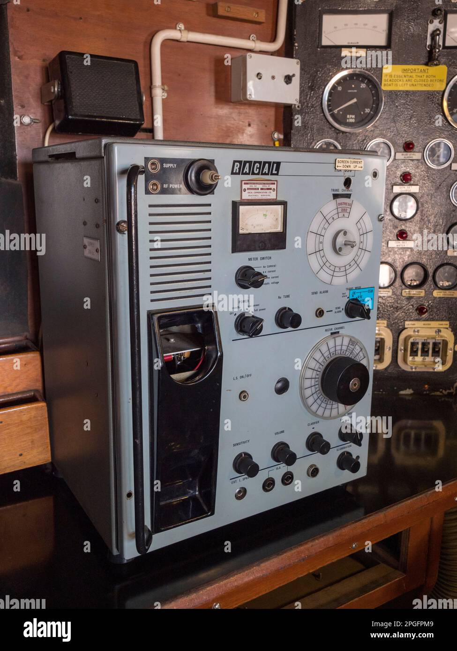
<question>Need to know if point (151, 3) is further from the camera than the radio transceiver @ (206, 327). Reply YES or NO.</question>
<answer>YES</answer>
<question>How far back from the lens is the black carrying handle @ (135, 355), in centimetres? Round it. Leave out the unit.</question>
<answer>96</answer>
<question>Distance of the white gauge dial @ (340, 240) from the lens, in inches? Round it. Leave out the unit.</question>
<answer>43</answer>
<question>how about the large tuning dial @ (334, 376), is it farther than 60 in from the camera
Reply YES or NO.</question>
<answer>NO</answer>
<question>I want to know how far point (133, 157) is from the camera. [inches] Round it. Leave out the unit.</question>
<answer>37</answer>
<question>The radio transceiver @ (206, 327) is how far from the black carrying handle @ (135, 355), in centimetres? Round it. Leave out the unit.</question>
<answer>11</answer>
